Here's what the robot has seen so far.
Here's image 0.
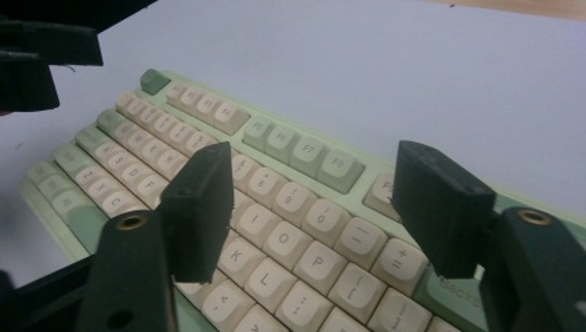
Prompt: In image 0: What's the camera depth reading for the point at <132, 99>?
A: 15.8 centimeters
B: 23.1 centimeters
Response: B

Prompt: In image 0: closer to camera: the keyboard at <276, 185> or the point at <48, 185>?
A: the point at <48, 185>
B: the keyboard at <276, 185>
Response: B

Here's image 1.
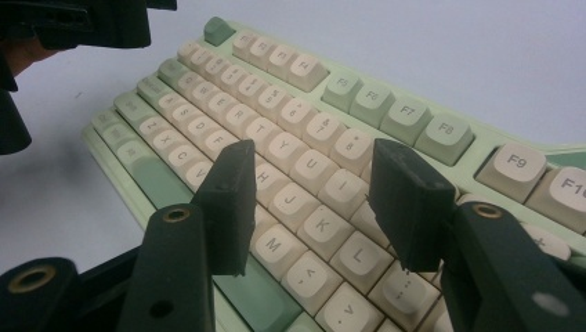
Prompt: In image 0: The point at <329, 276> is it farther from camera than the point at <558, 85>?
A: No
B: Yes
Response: A

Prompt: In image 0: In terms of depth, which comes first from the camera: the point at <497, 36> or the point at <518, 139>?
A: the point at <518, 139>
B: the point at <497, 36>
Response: A

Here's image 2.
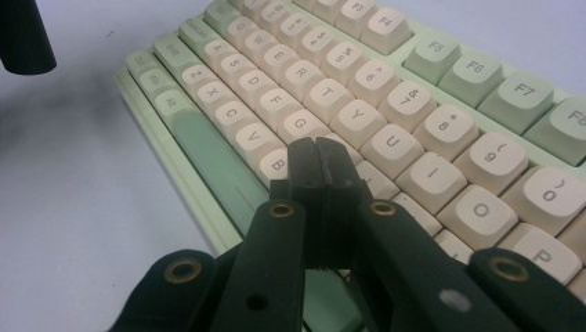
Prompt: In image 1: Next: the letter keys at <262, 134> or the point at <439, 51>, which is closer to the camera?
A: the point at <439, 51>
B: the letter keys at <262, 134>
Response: B

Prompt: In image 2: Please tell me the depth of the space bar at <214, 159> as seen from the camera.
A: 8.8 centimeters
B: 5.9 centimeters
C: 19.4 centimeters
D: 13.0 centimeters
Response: D

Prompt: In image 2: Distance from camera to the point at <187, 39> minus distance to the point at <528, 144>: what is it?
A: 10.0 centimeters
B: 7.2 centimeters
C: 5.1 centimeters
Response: B

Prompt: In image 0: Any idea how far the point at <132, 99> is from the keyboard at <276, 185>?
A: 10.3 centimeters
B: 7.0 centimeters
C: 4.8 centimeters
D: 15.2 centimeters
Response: D

